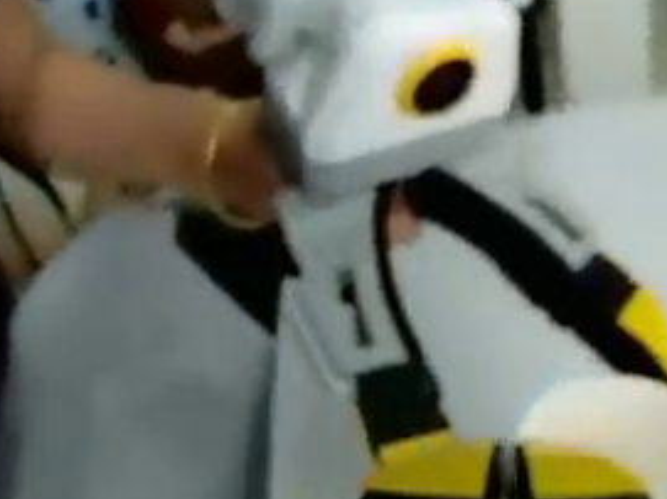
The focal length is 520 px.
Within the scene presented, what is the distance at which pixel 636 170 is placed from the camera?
17.56 inches

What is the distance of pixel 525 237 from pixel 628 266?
24.0 centimetres

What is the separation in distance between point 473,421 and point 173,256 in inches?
9.21

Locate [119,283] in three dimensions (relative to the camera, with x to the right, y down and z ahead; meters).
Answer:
(-0.144, 0.024, 0.327)

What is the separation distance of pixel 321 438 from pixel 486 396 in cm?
11.0

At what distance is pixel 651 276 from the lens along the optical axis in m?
0.34

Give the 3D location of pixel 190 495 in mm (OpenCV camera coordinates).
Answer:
(-98, 150, 294)

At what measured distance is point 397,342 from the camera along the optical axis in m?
0.15

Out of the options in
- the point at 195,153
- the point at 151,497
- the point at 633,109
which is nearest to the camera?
the point at 195,153

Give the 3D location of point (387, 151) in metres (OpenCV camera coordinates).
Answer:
(0.016, -0.030, 0.156)

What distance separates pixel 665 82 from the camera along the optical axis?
2109 millimetres

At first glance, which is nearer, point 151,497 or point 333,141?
point 333,141

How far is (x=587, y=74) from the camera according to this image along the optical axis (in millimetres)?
1759

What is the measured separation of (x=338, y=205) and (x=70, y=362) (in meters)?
0.22

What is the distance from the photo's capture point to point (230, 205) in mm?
233

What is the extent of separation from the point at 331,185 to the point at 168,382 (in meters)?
0.23

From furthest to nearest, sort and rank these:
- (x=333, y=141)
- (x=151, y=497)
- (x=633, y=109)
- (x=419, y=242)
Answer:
(x=633, y=109) > (x=419, y=242) > (x=151, y=497) > (x=333, y=141)

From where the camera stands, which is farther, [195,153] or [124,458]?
[124,458]

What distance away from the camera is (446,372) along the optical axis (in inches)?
13.26

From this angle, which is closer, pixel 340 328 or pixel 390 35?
pixel 390 35

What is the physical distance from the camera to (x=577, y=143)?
1.689ft

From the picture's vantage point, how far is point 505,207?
0.17 metres

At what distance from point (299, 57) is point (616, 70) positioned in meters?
2.00
